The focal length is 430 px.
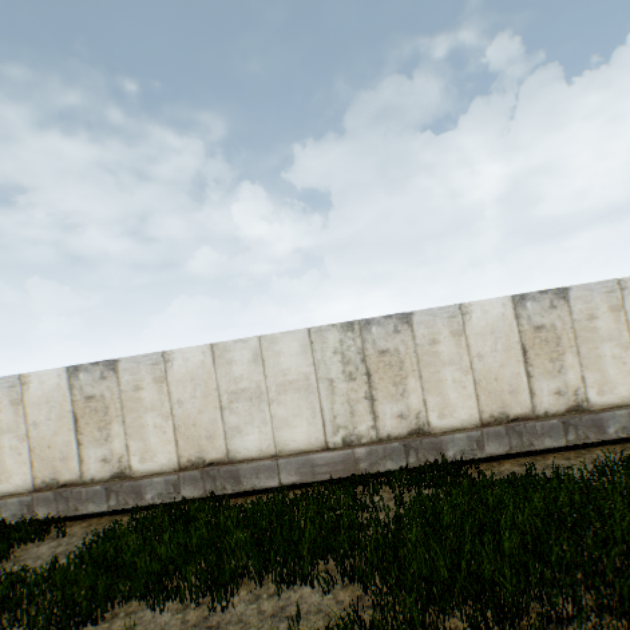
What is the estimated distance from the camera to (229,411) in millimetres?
10441

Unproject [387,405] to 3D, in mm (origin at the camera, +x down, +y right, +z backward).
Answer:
(2194, 1736, -10010)

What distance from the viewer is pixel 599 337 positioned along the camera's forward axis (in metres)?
9.57

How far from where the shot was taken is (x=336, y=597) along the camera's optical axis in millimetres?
5317

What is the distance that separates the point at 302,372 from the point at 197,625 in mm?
5733

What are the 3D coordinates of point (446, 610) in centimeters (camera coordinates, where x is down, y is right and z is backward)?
(329, 146, -453)

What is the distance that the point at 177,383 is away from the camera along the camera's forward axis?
34.9ft

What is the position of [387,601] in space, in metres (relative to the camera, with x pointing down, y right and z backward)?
(3.34, 0.85, -4.80)

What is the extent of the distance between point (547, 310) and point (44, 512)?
13097 mm

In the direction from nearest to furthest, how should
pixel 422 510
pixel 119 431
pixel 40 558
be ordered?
pixel 422 510 < pixel 40 558 < pixel 119 431

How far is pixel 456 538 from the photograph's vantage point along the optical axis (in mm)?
5789

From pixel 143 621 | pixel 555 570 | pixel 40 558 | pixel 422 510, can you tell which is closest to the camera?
pixel 555 570

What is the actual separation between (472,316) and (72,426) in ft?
33.3

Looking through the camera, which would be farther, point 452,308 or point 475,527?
point 452,308

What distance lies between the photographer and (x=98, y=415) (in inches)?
426

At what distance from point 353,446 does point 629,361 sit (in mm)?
6693

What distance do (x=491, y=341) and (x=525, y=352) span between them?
2.65 feet

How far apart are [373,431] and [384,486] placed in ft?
4.14

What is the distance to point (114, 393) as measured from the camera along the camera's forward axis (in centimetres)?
1081

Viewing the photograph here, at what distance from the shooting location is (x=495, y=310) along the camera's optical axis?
9.90 meters

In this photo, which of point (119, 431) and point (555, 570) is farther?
point (119, 431)

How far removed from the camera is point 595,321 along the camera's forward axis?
962 cm

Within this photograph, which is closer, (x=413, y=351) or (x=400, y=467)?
(x=400, y=467)
